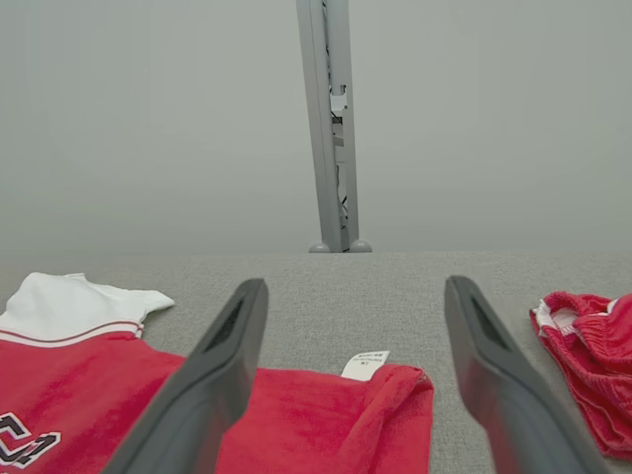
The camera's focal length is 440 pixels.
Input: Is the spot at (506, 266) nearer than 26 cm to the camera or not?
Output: no
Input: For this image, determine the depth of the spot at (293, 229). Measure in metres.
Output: 0.800
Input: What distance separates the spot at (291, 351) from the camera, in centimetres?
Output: 32.2
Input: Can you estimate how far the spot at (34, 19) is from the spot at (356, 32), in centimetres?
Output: 49.3
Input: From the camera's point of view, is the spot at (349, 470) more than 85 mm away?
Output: yes
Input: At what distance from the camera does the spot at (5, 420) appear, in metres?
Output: 0.270
